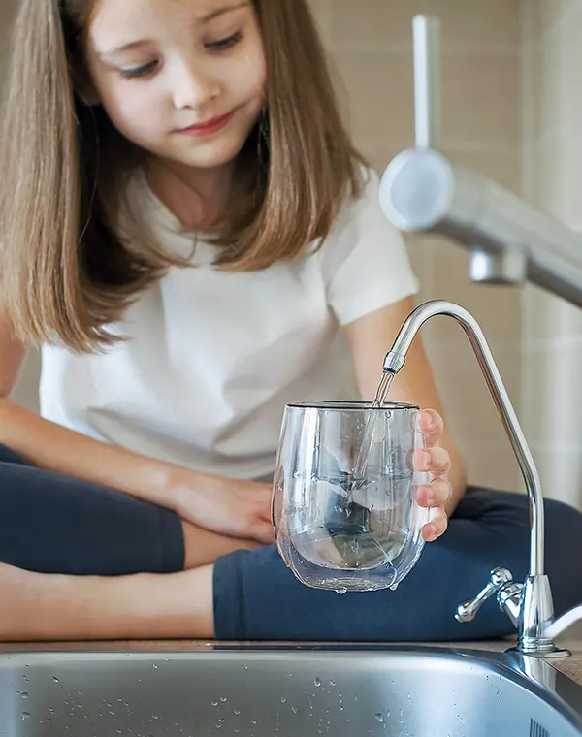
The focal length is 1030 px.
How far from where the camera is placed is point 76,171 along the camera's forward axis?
1.25 meters

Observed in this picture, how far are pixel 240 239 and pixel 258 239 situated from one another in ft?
0.14

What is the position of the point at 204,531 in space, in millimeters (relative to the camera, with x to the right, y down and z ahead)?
(-93, 176, 1104)

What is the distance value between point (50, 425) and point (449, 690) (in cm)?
60

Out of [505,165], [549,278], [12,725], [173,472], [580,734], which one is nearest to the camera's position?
[549,278]

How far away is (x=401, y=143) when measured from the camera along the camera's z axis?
200cm

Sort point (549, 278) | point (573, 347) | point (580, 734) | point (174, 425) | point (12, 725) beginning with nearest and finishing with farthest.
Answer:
point (549, 278), point (580, 734), point (12, 725), point (174, 425), point (573, 347)

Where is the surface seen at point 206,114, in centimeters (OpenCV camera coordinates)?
(-10, -31, 126)

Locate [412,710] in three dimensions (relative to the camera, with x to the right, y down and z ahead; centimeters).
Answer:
(10, 28, 84)

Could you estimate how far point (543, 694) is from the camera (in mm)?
746

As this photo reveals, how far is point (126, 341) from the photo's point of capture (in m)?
1.35

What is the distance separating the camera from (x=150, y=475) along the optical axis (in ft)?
3.80

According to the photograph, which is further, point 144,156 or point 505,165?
point 505,165

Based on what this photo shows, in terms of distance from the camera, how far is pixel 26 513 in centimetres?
101

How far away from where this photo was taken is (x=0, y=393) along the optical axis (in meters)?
1.33

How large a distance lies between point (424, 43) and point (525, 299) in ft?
5.20

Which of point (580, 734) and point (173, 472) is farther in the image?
point (173, 472)

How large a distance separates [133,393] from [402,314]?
1.21 ft

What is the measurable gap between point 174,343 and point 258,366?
12 cm

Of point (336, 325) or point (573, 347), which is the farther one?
point (573, 347)

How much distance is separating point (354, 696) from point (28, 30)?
0.89 m

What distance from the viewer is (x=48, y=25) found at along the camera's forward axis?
48.8 inches

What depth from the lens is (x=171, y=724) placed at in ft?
2.81
